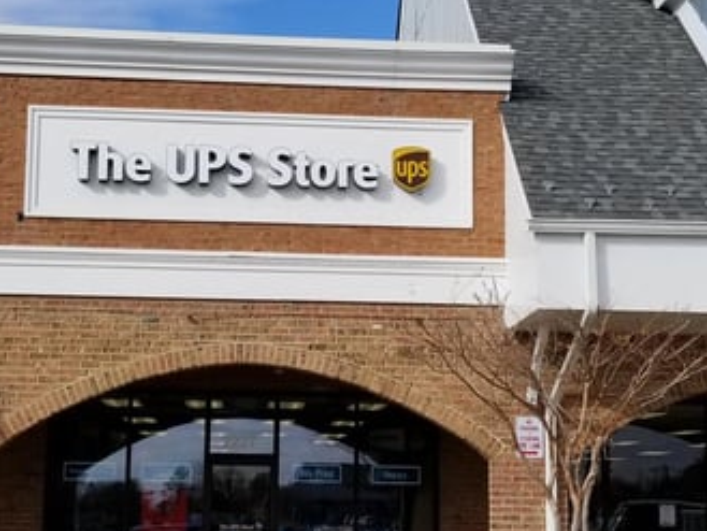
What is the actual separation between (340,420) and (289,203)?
3811mm

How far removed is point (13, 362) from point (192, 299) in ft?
6.09

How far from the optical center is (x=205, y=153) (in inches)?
563

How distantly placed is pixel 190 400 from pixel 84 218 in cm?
366

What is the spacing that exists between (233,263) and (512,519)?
3.77 meters

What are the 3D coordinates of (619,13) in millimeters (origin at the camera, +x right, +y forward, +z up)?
(3228, 17261, 3050)

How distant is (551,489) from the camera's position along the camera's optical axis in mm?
12624

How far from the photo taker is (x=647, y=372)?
12645 millimetres

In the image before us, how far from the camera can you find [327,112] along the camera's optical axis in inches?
574

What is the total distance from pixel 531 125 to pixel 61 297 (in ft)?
16.7

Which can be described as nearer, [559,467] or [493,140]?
[559,467]

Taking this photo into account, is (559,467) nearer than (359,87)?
Yes

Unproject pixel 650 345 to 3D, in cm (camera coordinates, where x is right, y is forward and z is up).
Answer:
(290, 1396, -78)

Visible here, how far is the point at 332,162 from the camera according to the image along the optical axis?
47.4 feet

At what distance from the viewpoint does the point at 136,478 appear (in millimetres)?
16918

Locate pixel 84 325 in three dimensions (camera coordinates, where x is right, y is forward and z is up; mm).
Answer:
(-2664, 13895, -597)

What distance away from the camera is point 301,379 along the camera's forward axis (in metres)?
17.0

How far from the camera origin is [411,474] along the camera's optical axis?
56.7 ft

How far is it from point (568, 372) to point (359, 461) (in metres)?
4.95

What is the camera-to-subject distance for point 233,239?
14.2 m
